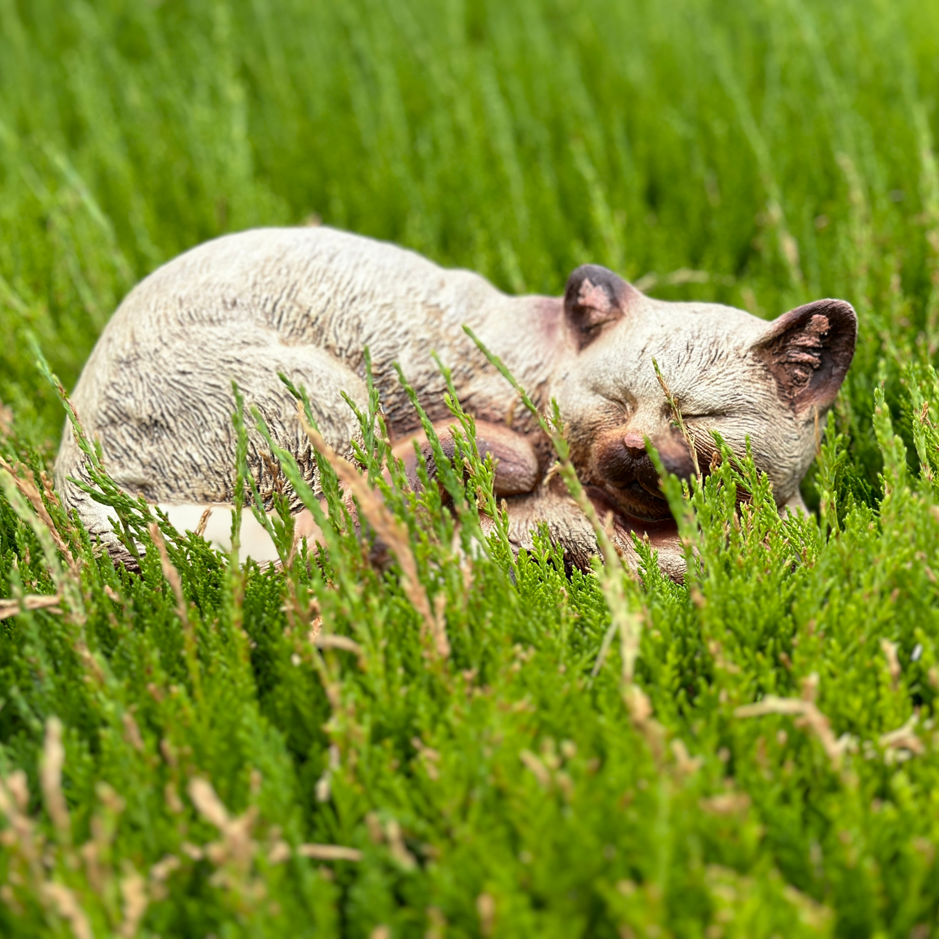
- Looking at this photo, what's the depth of the terracotta cat ornament?
Options: 478 mm | 926 mm | 1790 mm
- 478 mm
- distance camera point 398,635
Options: 404 mm | 211 mm | 110 mm
- 404 mm
- Which of point 166,315 and point 437,674 is the camera farther from?
Options: point 166,315 | point 437,674
- point 166,315
- Can you tell how far point 553,681 is from the camera?
Options: 1146 mm | 383 mm | 221 mm | 662 mm
- 383 mm
- Roughly how far is point 398,635 from the terracotta cat ornament at pixel 422,318 in the actual scene?
Options: 362 mm | 214 mm | 126 mm
- 126 mm
